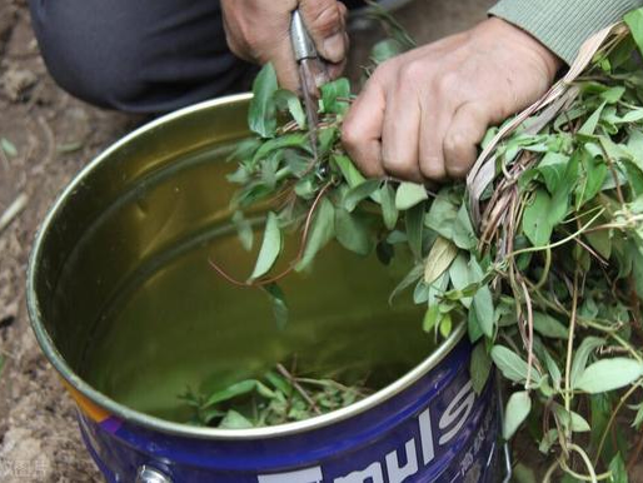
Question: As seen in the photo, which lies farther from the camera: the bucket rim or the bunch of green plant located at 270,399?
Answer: bunch of green plant

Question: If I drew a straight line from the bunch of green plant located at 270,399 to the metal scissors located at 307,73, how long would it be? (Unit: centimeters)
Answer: 28.6

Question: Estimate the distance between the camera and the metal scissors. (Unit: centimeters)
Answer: 108.8

